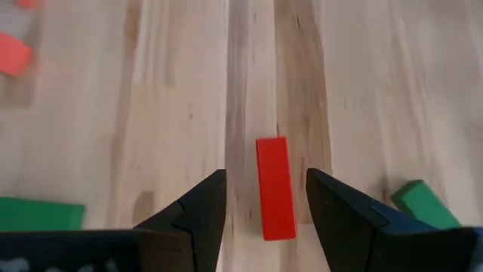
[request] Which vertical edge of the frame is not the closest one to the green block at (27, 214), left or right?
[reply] right
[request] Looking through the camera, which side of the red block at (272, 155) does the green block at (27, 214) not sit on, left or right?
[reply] right
